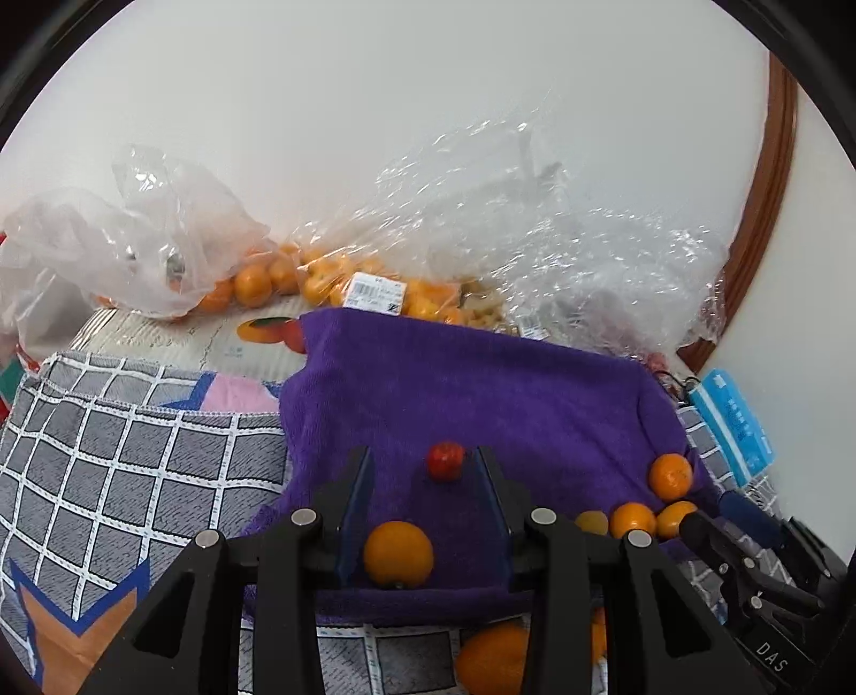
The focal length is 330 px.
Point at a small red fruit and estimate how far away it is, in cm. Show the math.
Location: (445, 459)
Endpoints: (439, 481), (449, 442)
Size in the image = sqrt((449 - 439)^2 + (481 - 442)^2) = 40 px
Real size ≈ 2.4 cm
Depth = focal length * real size / size in the image = 330 * 2.4 / 40 = 19.8 cm
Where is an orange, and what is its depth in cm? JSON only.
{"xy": [398, 553], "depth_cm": 12.7}
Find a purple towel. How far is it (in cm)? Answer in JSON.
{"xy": [481, 385], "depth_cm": 27.2}
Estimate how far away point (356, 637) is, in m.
0.115
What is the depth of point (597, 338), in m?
0.330
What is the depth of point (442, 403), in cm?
24.5
